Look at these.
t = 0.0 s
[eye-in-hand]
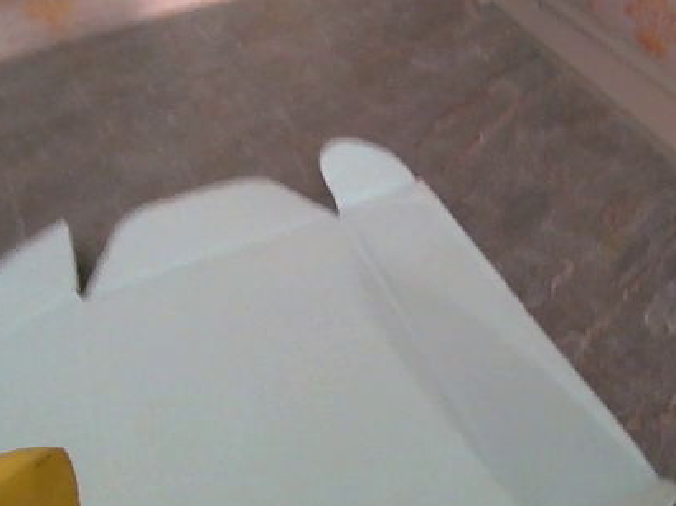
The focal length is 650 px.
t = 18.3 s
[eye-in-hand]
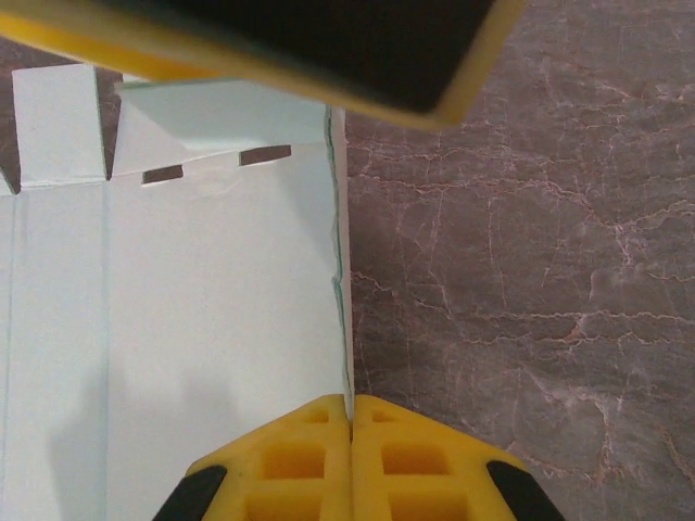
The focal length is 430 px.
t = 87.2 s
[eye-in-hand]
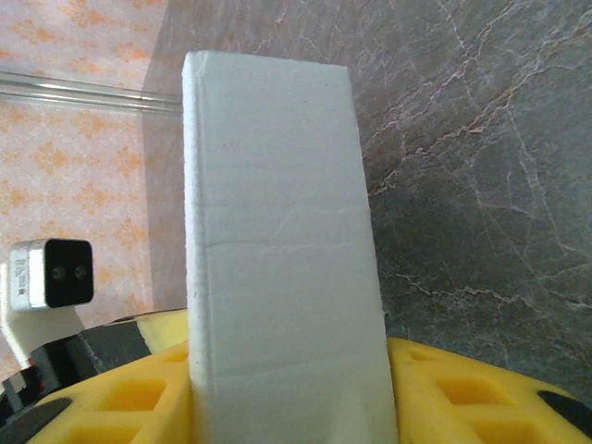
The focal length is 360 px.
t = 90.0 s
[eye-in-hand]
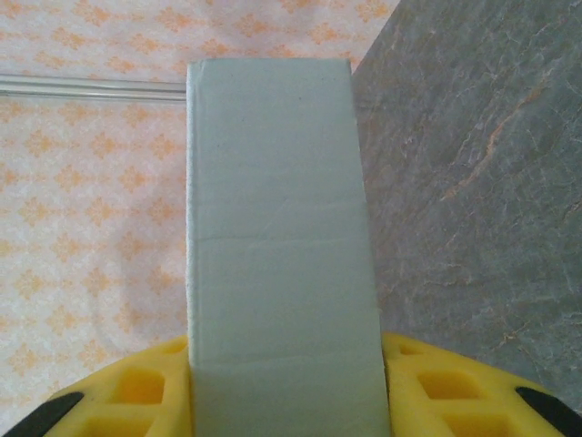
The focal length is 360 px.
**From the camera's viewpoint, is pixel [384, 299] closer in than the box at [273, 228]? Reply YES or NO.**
NO

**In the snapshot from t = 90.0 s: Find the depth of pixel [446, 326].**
0.42 m

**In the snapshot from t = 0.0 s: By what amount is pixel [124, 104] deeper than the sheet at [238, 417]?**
0.15 m

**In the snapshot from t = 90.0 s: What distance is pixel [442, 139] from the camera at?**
0.43 m

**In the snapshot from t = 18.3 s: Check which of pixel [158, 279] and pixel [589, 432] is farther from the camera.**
pixel [158, 279]

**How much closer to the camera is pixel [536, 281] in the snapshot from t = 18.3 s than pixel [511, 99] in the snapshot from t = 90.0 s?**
0.15 m

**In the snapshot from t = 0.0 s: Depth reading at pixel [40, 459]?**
0.09 m

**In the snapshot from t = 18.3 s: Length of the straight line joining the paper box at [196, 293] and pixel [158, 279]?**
0.02 m

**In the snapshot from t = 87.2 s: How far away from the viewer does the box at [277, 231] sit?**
0.08 m

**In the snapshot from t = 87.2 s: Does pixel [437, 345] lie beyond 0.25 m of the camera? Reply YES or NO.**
NO

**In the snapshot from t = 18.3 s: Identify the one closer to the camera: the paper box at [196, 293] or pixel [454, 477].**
pixel [454, 477]

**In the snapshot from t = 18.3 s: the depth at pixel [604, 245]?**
0.18 m

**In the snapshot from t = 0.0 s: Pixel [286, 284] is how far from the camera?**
0.25 m

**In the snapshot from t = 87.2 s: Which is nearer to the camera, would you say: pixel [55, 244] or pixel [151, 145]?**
pixel [55, 244]

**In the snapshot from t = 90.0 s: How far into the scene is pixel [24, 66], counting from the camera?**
0.68 m

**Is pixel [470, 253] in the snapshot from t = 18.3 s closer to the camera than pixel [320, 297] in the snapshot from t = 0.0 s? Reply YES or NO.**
YES

